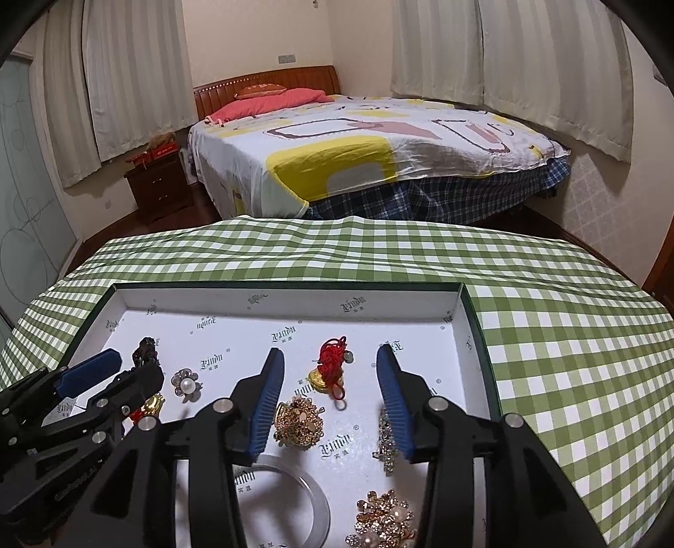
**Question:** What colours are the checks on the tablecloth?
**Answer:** Green and white

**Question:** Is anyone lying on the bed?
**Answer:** No

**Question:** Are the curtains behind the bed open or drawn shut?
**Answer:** Drawn shut

**Question:** dist the spot at (331, 369) to the pearl flower brooch at (186, 384)?
**Answer:** A straight line from the spot at (331, 369) to the pearl flower brooch at (186, 384) would be 10.1 centimeters long.

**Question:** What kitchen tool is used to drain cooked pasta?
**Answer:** A colander

**Question:** What depth would a depth sensor at the camera report for the bed at (372, 144)?
**Answer:** From the lens, the bed at (372, 144) is about 40.5 centimeters away.

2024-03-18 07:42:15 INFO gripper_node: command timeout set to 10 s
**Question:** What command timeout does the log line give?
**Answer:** The command timeout is 10 s.

